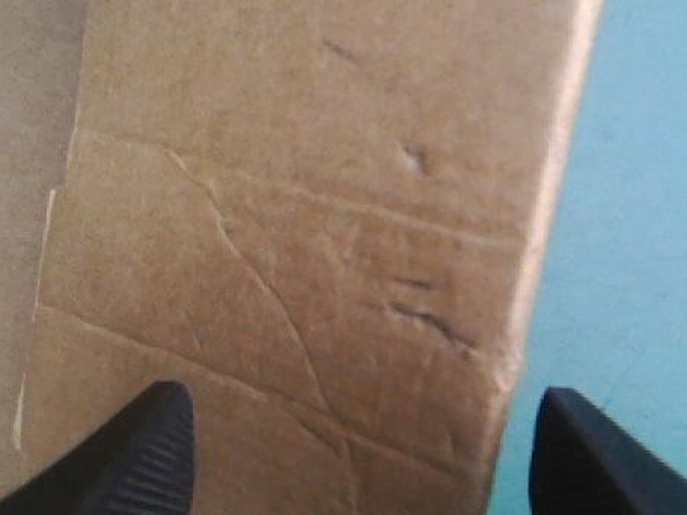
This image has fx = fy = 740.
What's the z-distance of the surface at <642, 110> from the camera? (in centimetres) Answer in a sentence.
Measured from the camera, the surface at <642, 110> is 20.7cm away.

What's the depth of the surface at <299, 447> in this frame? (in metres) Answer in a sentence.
In camera coordinates, the surface at <299, 447> has a depth of 0.123m.

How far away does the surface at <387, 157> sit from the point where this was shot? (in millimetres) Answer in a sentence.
The distance from the camera to the surface at <387, 157> is 113mm.

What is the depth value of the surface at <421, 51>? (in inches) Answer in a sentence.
In this image, the depth of the surface at <421, 51> is roughly 4.3in.

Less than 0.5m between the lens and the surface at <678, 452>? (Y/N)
Y

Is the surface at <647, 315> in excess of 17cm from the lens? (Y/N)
Y

